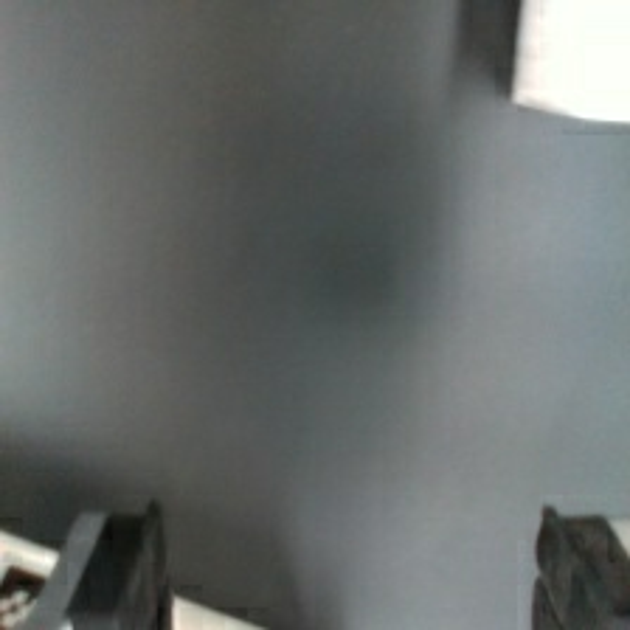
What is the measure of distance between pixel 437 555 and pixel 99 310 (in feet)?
0.360

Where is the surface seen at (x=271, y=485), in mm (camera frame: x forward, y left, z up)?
(134, 15, -30)

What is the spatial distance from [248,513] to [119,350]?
0.151ft

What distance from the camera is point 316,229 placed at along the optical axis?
0.121 m

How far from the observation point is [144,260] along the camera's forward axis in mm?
119

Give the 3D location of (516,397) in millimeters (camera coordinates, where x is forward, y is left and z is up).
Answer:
(136, -60, -15)

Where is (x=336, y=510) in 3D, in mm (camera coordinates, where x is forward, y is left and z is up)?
(138, -5, -35)

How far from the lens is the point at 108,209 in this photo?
116 mm

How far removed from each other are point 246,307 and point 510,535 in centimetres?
9.5

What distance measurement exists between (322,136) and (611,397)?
102 millimetres

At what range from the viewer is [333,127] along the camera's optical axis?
0.117 m

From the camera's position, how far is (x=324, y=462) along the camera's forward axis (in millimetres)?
135

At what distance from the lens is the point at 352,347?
12.9 centimetres

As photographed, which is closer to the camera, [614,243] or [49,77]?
[49,77]

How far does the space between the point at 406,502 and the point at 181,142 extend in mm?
89

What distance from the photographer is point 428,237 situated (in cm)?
12.5

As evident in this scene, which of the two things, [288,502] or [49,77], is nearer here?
[49,77]

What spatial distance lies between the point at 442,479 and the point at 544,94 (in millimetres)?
69

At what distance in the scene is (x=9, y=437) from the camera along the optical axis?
12.4cm

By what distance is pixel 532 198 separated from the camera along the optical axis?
125mm
